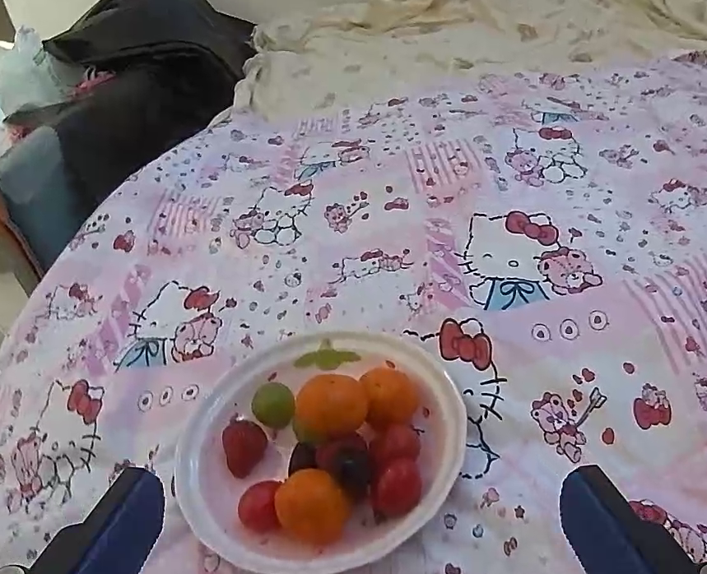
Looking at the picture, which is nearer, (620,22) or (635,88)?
(635,88)

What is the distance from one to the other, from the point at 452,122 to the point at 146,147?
59.4 centimetres

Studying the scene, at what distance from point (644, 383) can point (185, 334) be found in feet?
1.203

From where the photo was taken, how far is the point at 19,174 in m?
0.545

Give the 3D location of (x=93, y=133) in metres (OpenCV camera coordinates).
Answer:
(-0.424, -0.259, 0.729)

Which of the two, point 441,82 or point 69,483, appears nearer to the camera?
point 69,483

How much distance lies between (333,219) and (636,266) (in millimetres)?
320

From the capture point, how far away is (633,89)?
26.47 inches

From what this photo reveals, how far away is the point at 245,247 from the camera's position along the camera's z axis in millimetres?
542

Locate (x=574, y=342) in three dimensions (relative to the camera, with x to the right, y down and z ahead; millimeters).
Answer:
(153, 37, 328)

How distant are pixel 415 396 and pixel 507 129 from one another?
16.53 inches

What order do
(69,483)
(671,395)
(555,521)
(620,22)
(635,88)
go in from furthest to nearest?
(620,22), (635,88), (69,483), (671,395), (555,521)

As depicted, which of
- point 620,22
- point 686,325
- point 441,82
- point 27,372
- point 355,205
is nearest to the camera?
point 686,325

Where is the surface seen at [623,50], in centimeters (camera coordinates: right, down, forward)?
(54.9, -50.0, 85.8)

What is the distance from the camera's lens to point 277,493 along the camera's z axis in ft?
0.920

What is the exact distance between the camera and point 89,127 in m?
0.724

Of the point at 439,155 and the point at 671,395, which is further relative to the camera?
the point at 439,155

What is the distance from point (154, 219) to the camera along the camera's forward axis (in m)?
0.598

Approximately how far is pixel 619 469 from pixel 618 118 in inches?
20.12

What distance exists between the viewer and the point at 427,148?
0.620 metres

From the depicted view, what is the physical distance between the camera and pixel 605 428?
0.906 ft

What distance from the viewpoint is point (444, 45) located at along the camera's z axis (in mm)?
1087

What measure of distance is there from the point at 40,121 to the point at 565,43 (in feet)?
3.429
